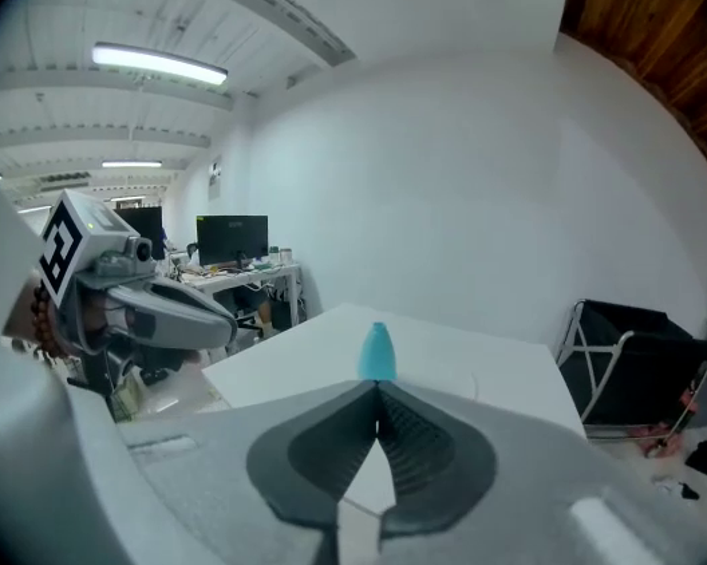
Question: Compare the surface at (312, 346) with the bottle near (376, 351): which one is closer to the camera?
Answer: the bottle near (376, 351)

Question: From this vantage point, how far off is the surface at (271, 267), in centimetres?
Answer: ~170.6 centimetres

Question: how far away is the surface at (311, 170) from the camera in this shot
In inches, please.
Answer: ~67.3 inches

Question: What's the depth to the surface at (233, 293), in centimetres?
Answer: ~175.9 centimetres

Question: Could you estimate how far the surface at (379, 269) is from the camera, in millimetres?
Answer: ~1551 millimetres

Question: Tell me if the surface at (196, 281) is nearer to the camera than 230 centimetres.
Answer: yep

